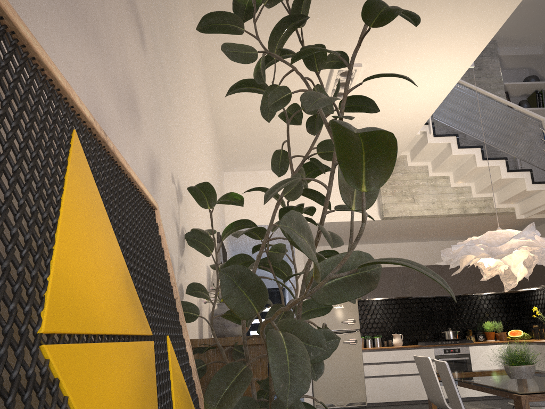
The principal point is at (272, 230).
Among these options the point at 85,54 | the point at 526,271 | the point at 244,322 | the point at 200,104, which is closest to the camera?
the point at 85,54

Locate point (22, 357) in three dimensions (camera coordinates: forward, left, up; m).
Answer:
(0.42, 0.22, -0.11)

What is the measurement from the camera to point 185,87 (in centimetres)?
291

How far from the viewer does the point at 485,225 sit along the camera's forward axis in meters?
7.54

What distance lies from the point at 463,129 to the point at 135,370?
607 centimetres

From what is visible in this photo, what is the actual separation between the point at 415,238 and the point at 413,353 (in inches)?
79.1

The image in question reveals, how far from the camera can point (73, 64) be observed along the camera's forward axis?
1021 millimetres

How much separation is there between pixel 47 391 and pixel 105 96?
76 centimetres

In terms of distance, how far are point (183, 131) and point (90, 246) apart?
2147 millimetres

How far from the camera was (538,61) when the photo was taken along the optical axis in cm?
765

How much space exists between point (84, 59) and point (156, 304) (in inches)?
23.4

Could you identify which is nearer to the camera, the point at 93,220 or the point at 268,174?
the point at 93,220

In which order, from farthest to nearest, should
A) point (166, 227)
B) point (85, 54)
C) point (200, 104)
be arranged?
point (200, 104) → point (166, 227) → point (85, 54)

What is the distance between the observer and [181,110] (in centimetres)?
268

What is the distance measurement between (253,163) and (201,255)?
3396mm

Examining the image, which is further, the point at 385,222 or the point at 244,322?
the point at 385,222

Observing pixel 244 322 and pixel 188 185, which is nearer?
pixel 244 322

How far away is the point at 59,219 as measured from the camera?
1.99 feet

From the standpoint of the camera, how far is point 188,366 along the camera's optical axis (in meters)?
1.36

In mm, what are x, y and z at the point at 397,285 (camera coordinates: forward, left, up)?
(8165, -2162, -957)

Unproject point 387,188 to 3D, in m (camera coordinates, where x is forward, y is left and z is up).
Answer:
(6.74, -1.65, 0.60)

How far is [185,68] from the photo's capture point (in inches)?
116

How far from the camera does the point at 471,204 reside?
6.73 meters
